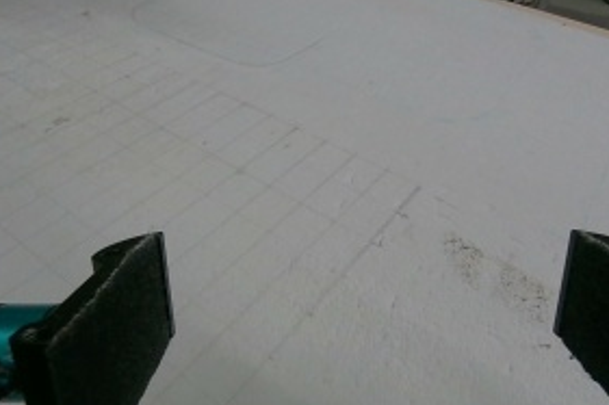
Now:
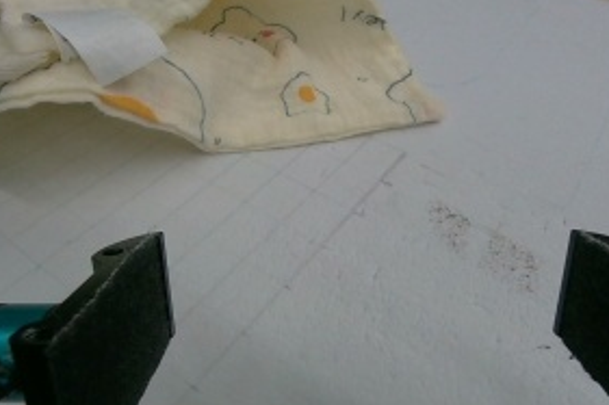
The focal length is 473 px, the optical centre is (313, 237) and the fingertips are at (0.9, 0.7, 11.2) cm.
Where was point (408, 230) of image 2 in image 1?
[424, 261]
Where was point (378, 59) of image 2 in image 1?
[393, 95]
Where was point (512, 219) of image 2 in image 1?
[523, 251]
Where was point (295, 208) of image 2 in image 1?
[316, 239]
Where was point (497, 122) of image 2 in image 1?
[507, 157]
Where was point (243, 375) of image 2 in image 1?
[270, 398]
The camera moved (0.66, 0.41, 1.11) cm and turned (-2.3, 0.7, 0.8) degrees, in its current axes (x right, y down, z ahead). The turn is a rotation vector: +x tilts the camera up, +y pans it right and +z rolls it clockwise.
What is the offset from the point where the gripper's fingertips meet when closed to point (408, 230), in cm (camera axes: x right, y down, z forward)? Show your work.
Same point in image 1: (424, 261)
Lens distortion: small
Without the rotation = (424, 261) rotated by (2.3, -0.7, -0.8) degrees = (418, 240)
Parallax in x = 418 − 408 = 10 px
Pixels from centre = 418 − 313 = 105 px
Depth = (focal length × move right − pixels from centre × move ahead) / parallax = (473 × 0.66 − 105 × 1.11) / 10 = (312.18 − 116.55) / 10 = 195.63 / 10 = 19.6 cm
Right of the camera = (x − centre x) × depth / focal length = (408 − 313) × 19.6 / 473 = 3.9 cm
Down from the camera = (y − centre y) × depth / focal length = (230 − 237) × 19.6 / 473 = -0.3 cm
From the fingertips = (right, down, depth) − fingertips = (3.9, -0.3, 19.6) − (0.9, 0.7, 11.2) = (3.0, -1.0, 8.4) cm
Would the fingertips close on that exact spot? no
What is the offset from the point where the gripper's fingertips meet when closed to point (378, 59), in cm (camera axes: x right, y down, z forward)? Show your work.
Same point in image 1: (393, 95)
Lens distortion: small
Without the rotation = (393, 95) rotated by (2.3, -0.7, -0.8) degrees = (386, 73)
Parallax in y = 73 − 59 = 14 px
Pixels from centre = 73 − 237 = -164 px
Depth = (focal length × move down − pixels from centre × move ahead) / parallax = (473 × 0.41 − (-164) × 1.11) / 14 = (193.93 − (-182.04)) / 14 = 375.97 / 14 = 26.9 cm
Right of the camera = (x − centre x) × depth / focal length = (378 − 313) × 26.9 / 473 = 3.7 cm
Down from the camera = (y − centre y) × depth / focal length = (59 − 237) × 26.9 / 473 = -10.1 cm
From the fingertips = (right, down, depth) − fingertips = (3.7, -10.1, 26.9) − (0.9, 0.7, 11.2) = (2.8, -10.8, 15.7) cm
Would the fingertips close on that exact spot? no
